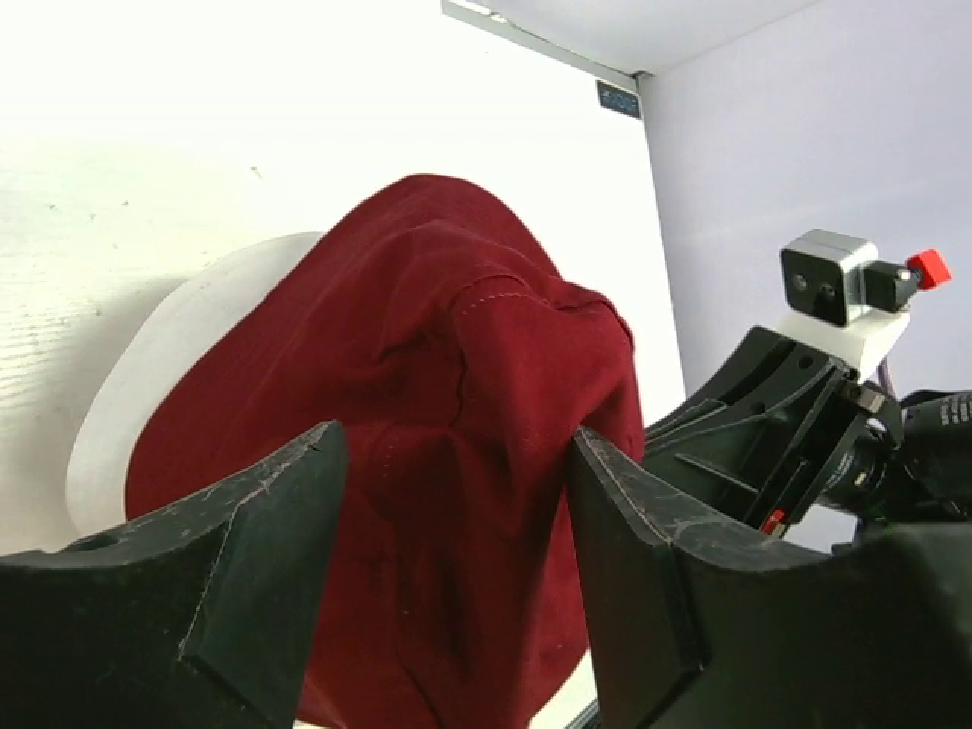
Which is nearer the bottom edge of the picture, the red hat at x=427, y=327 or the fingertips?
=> The fingertips are closer to the bottom edge than the red hat at x=427, y=327.
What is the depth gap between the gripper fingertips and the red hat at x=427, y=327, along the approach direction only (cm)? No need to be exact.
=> Looks like 2 cm.
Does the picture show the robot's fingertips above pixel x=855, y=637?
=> Yes.
